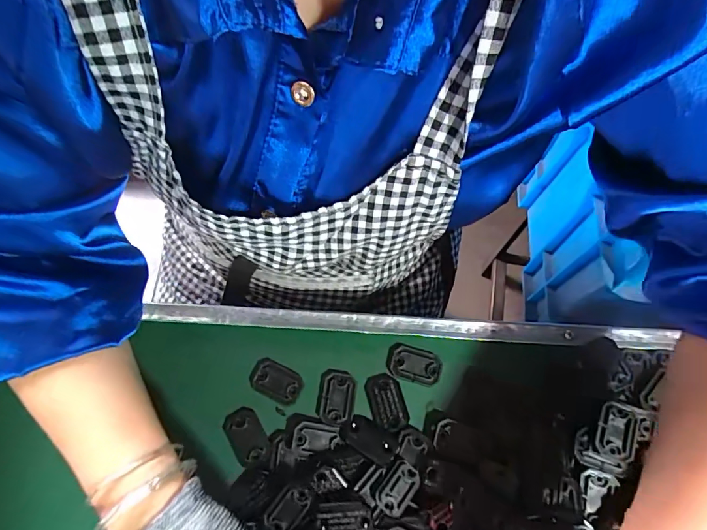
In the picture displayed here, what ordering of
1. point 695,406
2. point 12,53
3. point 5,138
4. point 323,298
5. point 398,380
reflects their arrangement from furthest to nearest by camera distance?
point 323,298 → point 398,380 → point 695,406 → point 5,138 → point 12,53

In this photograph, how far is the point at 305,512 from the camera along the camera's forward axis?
30.2 cm

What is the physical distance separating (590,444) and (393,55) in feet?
1.04

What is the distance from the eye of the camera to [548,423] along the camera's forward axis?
0.34 meters

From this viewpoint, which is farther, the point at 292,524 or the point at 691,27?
the point at 292,524

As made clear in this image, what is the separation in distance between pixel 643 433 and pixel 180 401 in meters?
0.36

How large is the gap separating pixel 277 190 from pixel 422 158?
3.39 inches

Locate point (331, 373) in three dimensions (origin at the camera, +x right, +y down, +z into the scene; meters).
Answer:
(-0.019, 0.092, 0.356)

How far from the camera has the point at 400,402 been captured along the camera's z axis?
347mm

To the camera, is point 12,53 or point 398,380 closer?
point 12,53

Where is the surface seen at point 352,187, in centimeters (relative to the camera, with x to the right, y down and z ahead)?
(-0.1, -4.4, 24.0)

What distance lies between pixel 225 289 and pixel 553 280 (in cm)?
45.2

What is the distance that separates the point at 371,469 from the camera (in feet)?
1.04

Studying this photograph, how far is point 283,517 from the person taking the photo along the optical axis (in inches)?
11.99

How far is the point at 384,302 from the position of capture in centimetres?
50.2

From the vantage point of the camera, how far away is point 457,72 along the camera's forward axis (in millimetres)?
212

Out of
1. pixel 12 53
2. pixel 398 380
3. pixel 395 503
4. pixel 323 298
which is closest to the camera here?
pixel 12 53

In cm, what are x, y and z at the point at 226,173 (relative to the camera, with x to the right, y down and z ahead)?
(-7.4, -5.3, 24.0)

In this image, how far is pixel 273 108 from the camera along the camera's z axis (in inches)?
8.76

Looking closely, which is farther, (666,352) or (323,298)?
(323,298)

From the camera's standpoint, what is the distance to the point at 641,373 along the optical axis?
1.180ft

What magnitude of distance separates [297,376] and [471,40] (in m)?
0.27

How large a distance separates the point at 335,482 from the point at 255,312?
0.15 m
